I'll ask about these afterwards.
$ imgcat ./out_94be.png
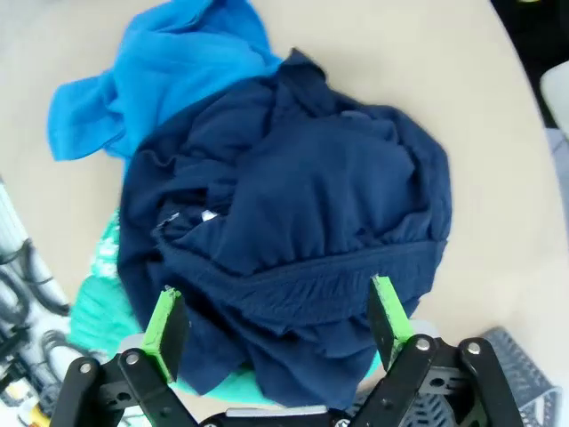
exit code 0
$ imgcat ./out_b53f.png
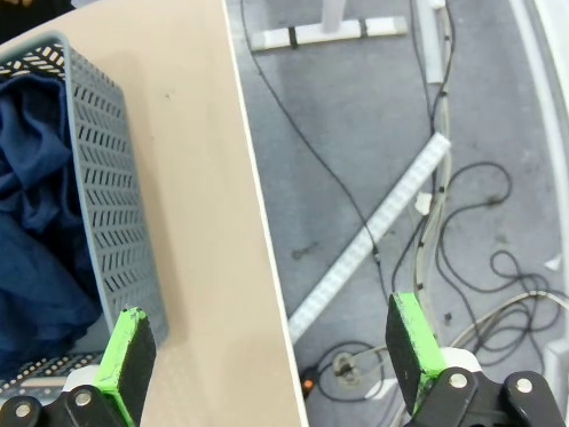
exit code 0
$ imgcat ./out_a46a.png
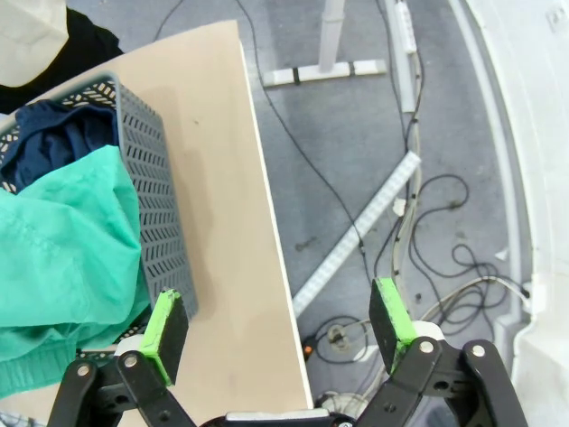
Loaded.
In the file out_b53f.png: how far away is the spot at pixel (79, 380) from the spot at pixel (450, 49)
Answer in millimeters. 1423
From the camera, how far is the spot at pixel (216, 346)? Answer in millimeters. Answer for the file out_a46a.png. 404
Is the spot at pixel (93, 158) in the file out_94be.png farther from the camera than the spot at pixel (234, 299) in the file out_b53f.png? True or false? False
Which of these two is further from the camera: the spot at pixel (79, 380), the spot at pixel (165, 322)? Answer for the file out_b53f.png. spot at pixel (165, 322)
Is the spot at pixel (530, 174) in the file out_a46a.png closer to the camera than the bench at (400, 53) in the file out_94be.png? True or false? False
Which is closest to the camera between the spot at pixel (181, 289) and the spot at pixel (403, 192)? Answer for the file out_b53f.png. spot at pixel (181, 289)
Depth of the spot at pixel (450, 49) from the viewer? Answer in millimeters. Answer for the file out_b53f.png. 1243
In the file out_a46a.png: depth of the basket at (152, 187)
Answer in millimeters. 332
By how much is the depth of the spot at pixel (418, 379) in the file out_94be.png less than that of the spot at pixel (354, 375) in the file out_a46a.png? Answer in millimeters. 1214
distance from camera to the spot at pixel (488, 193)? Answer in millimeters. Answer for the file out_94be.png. 270
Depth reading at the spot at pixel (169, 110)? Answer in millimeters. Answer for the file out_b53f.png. 399
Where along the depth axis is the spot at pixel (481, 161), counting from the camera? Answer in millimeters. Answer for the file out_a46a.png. 1222
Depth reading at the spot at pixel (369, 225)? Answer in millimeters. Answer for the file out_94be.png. 168
